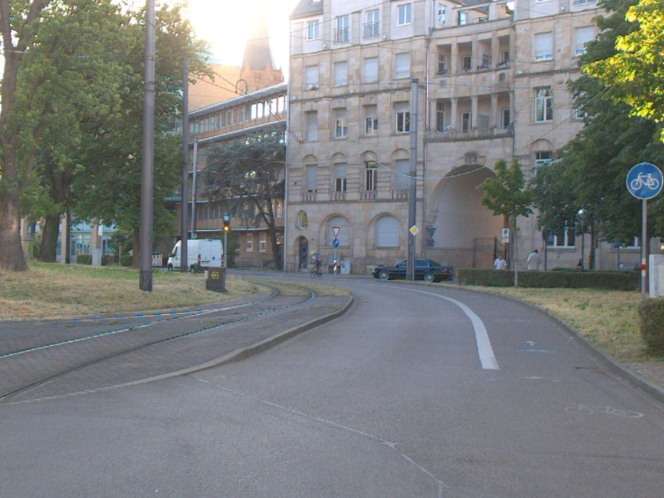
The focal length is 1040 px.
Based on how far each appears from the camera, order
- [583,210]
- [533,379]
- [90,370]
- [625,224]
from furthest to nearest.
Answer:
[583,210] > [625,224] > [533,379] > [90,370]

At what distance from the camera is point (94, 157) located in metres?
56.5

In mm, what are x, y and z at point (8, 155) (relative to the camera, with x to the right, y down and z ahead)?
(-10940, -3012, 34440)

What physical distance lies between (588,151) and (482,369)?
27.0 metres

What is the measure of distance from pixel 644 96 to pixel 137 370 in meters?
10.6

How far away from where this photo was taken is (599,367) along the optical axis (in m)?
17.2

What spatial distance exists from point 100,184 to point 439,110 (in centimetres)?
3223

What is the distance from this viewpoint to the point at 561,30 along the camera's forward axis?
71.9 m

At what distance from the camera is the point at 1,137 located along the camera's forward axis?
33569mm

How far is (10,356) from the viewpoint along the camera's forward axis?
15.3m

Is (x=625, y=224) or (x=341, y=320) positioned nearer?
(x=341, y=320)

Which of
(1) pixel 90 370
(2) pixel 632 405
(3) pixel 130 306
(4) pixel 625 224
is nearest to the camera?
(2) pixel 632 405

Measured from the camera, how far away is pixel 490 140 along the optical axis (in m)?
75.7

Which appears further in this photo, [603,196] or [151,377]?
[603,196]

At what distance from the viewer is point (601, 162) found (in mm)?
43360

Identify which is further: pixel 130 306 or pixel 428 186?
pixel 428 186

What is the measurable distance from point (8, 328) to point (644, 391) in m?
12.4

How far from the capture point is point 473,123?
7688 cm

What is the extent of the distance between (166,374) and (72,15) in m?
21.9

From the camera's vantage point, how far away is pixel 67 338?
1856 centimetres

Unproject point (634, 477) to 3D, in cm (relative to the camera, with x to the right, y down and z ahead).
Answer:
(226, 164, 813)

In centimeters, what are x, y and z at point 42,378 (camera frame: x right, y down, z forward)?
(-362, 155, 1278)

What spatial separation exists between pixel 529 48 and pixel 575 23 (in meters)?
3.60
